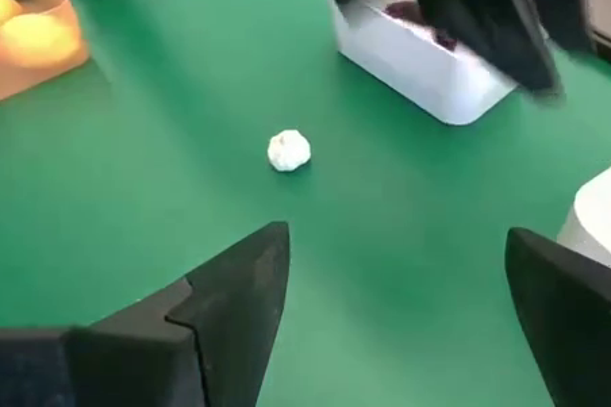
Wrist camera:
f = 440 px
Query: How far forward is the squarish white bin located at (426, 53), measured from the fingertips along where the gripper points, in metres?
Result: Approx. 0.277 m
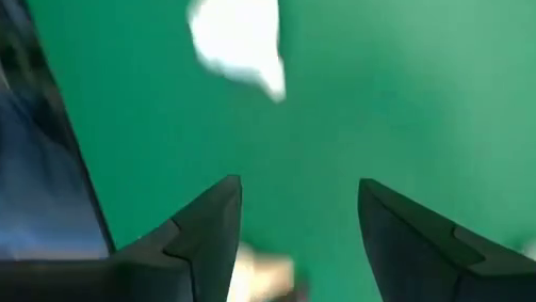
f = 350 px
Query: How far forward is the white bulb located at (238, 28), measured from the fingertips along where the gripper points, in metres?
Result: Approx. 0.124 m
